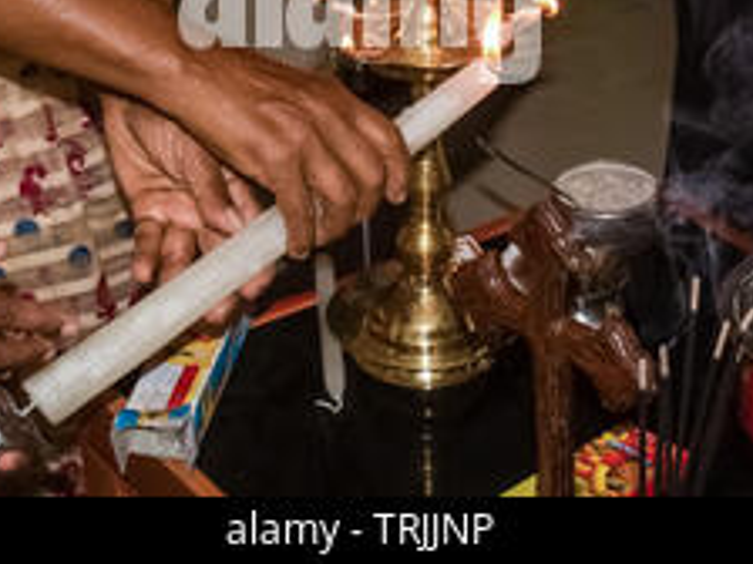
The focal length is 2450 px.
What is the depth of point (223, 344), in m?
1.446
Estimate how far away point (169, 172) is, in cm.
145.8
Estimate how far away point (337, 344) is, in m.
1.422
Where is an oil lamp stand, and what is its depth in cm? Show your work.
Pixel: (415, 293)
Endpoints: (405, 387), (431, 72)
Size in the image = sqrt((431 - 405)^2 + (387 - 72)^2) = 316 px
True size ≈ 18.3 cm
Depth = focal length * true size / size in the image = 2450 * 18.3 / 316 = 141.9 cm
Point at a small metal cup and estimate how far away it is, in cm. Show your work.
Pixel: (610, 233)
Endpoints: (600, 323), (613, 162)
Size in the image = sqrt((613 - 600)^2 + (323 - 162)^2) = 162 px
True size ≈ 10.1 cm
Depth = focal length * true size / size in the image = 2450 * 10.1 / 162 = 152.7 cm
